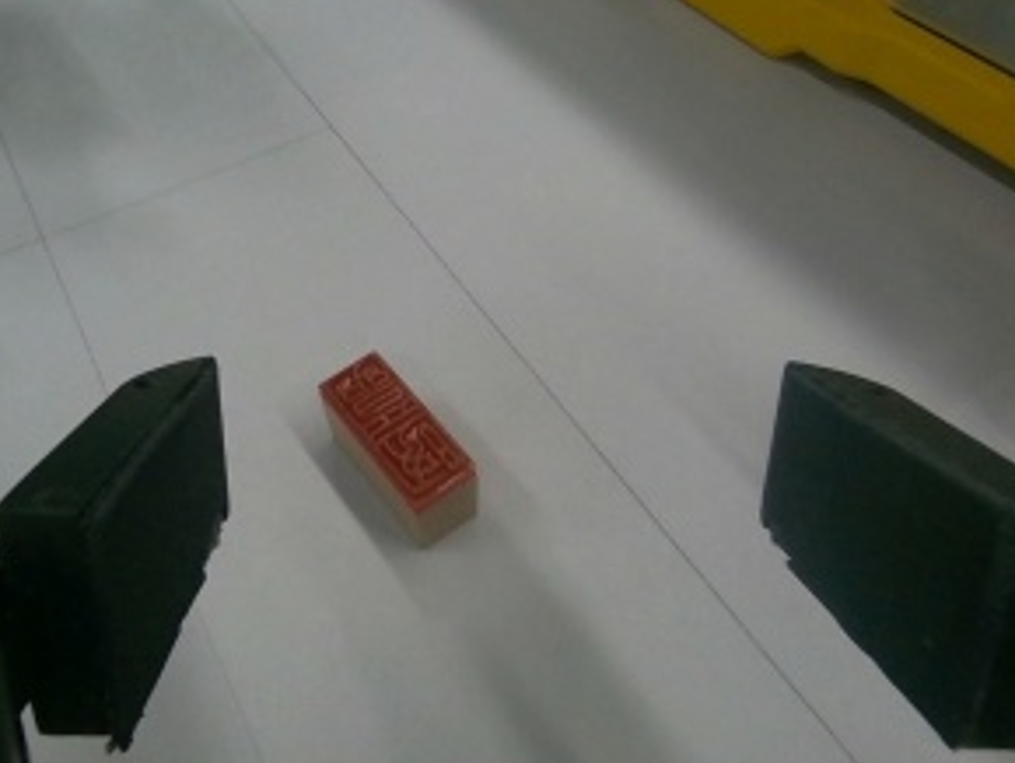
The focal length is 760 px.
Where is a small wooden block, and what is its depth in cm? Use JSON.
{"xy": [418, 467], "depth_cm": 14.7}
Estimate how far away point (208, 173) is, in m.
0.232
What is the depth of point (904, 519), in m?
0.076
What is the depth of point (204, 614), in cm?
15.7
